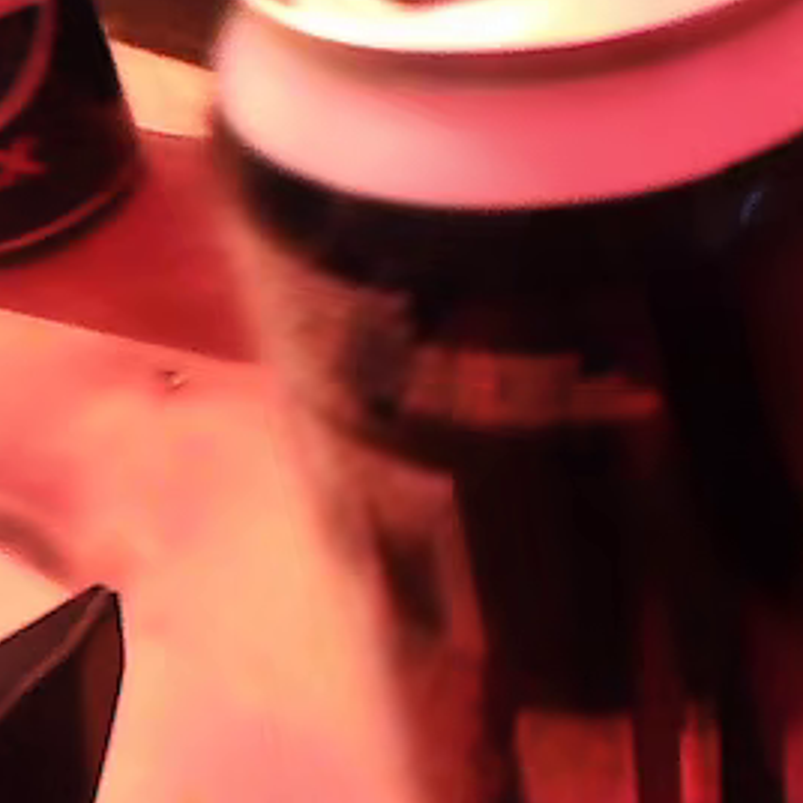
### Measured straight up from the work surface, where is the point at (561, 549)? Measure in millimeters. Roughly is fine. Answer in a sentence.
The point at (561, 549) is 68 mm above the work surface.

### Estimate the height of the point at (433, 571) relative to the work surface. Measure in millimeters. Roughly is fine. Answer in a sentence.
Measured up from the work surface, the point at (433, 571) is at 62 mm.

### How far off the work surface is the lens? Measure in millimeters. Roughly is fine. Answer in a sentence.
The camera is 158 mm above the work surface.

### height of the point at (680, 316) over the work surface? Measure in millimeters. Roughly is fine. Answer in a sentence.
Relative to the work surface, the height of the point at (680, 316) is 90 mm.

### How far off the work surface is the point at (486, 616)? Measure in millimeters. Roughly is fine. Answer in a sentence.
Measured up from the work surface, the point at (486, 616) is at 57 mm.

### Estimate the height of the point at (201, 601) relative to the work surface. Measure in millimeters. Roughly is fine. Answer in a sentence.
Measured up from the work surface, the point at (201, 601) is at 0 mm.

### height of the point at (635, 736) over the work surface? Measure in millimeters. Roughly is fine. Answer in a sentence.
Measured up from the work surface, the point at (635, 736) is at 41 mm.

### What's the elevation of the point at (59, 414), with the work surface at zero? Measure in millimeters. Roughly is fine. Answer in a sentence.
Measured up from the work surface, the point at (59, 414) is at 0 mm.

